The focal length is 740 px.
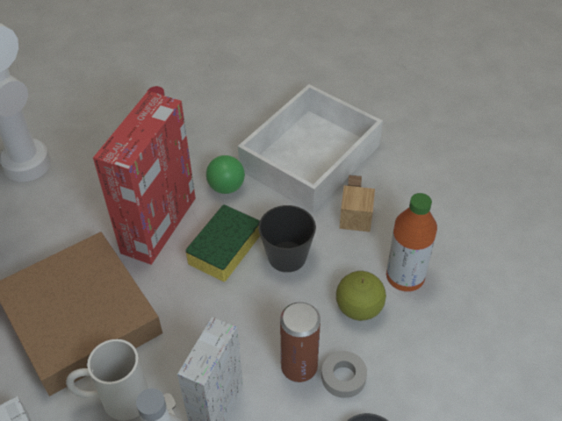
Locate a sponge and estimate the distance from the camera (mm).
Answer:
(223, 243), 1172 mm

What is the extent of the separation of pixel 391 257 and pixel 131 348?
0.408m

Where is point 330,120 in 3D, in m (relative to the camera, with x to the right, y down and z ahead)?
(0.093, -0.169, 1.399)

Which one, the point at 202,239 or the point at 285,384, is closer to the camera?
the point at 285,384

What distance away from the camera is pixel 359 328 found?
3.659ft

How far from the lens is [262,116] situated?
1.418 m

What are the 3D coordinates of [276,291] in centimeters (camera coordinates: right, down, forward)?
(-0.8, 12.6, 115.9)

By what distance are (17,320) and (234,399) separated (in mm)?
335

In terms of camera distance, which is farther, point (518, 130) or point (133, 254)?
point (518, 130)

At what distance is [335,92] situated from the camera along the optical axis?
146.1 cm

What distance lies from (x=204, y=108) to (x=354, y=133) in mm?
294

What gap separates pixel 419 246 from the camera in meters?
1.070

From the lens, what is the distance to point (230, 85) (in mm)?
1477

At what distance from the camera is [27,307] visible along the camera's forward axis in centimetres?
108.6

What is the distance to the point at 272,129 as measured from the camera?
4.393 feet

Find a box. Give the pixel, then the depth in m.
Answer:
(212,373), 0.897 m

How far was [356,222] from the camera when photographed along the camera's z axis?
1.220m

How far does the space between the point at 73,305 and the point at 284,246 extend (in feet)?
1.125

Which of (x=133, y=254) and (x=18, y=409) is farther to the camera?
(x=133, y=254)
